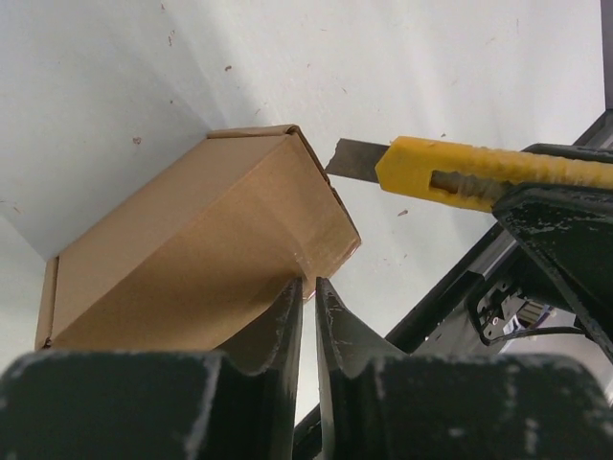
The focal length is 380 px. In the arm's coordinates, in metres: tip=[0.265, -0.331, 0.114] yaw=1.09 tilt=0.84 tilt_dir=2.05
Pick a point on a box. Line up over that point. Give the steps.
Box: at (194, 256)
Going straight down, the gripper lands at: (301, 275)
Error right in the picture ≈ -0.043 m
Error up in the picture ≈ 0.015 m
Picture right, in the arm's axes = (cos(yaw), sin(yaw)) = (cos(1.09), sin(1.09)) = (0.462, 0.887)
Picture up, in the arm's axes = (-sin(yaw), cos(yaw)) = (-0.887, 0.462)
Move = error right × picture right + error up × picture up = -0.043 × (0.462, 0.887) + 0.015 × (-0.887, 0.462) = (-0.033, -0.031) m
Goal = tip + move = (0.265, -0.331) + (-0.033, -0.031) = (0.232, -0.362) m
Distance to move = √((-0.033)² + (-0.031)²) = 0.045 m
Lined up before the move (within 0.02 m)? 0.045 ≥ 0.02, so no
